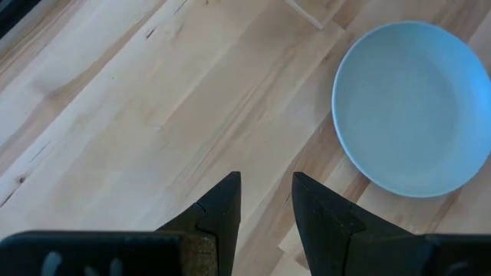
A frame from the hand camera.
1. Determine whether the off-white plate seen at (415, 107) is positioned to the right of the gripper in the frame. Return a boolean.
true
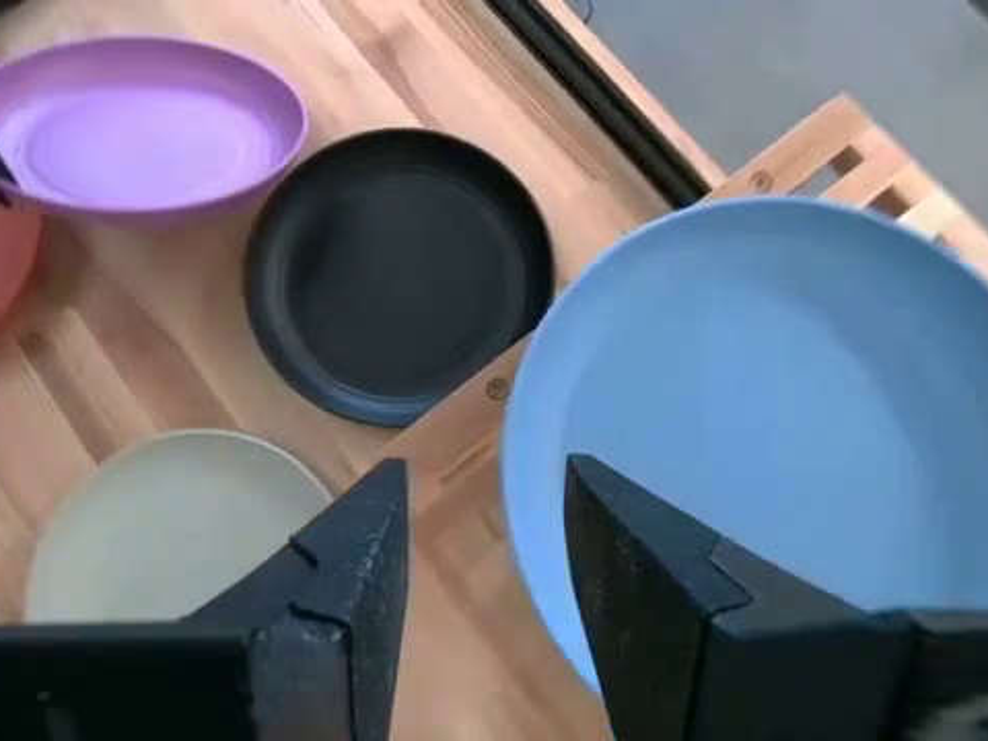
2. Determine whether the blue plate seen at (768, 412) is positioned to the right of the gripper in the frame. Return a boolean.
true
